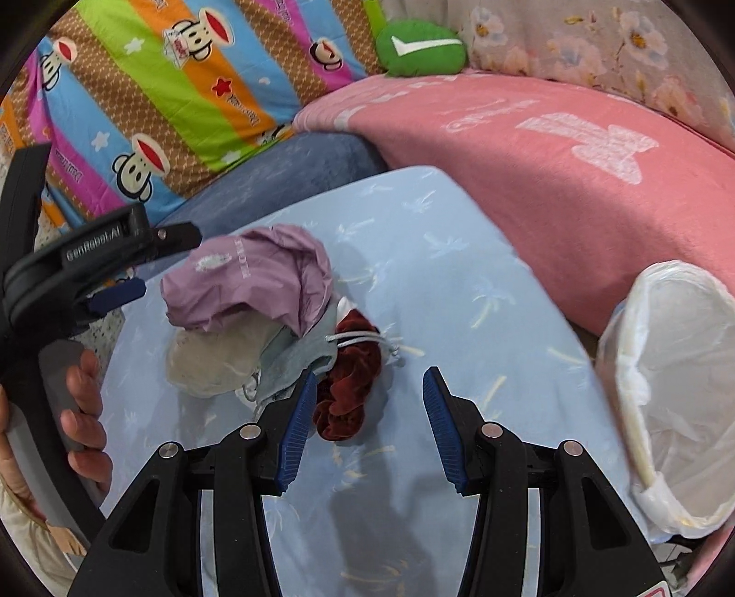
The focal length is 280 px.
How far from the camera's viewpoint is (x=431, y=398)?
0.11m

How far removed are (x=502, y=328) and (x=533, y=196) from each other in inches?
8.99

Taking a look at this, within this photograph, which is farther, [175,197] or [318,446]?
[175,197]

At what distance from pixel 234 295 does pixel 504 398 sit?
0.19m

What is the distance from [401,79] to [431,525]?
1.17m

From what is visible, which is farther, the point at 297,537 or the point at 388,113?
the point at 388,113

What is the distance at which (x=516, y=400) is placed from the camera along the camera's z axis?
169 millimetres

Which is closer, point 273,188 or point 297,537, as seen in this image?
point 297,537

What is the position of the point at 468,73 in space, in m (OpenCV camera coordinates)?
(0.368, -0.874, 0.737)

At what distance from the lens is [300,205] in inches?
16.96

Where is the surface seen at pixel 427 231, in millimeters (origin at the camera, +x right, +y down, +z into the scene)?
(64, -85, 300)

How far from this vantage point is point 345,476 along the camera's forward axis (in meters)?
0.17

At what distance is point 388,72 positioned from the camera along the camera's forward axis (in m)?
0.84

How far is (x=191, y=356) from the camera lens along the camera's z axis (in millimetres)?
215

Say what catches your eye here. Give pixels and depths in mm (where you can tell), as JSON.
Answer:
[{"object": "white-lined trash bin", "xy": [680, 391]}, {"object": "pink blanket", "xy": [551, 184], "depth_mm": 276}, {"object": "dark red velvet pouch", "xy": [349, 386], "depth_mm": 160}, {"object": "grey bag", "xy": [299, 363]}, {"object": "beige bag", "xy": [212, 363], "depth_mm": 213}]

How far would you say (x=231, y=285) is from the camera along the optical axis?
0.18 metres

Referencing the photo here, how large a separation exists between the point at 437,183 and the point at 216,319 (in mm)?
329

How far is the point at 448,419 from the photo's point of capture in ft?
0.28
